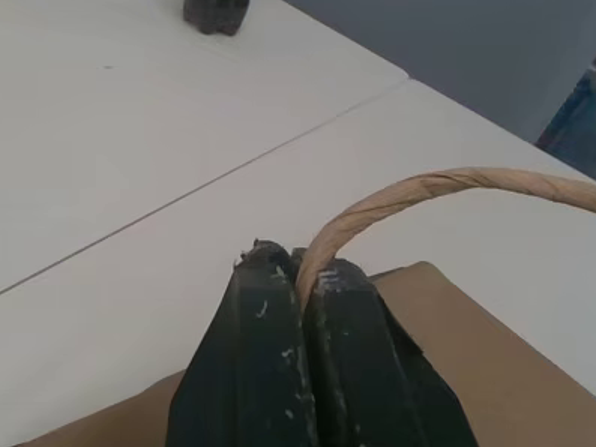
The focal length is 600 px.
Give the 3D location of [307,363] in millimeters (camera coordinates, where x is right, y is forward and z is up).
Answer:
(1, 67, -16)

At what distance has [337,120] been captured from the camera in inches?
19.96

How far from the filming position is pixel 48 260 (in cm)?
29.2

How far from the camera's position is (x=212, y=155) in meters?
0.408

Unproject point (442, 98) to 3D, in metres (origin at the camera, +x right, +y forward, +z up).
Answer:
(0.143, 0.611, 0.126)

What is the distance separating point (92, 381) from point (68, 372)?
0.011 meters

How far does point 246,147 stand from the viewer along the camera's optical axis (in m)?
0.429

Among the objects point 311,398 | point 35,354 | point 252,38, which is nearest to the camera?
point 311,398

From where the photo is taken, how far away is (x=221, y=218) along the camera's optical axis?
361 mm

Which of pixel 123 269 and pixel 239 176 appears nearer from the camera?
pixel 123 269

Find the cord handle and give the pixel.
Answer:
(482, 180)

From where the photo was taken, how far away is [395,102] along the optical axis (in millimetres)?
570

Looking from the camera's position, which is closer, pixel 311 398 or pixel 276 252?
pixel 311 398

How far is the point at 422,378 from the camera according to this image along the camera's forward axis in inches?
2.78

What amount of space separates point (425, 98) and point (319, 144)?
0.604ft

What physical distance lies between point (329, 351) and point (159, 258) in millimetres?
263

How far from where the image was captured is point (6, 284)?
0.897 feet

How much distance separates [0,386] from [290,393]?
21.8cm
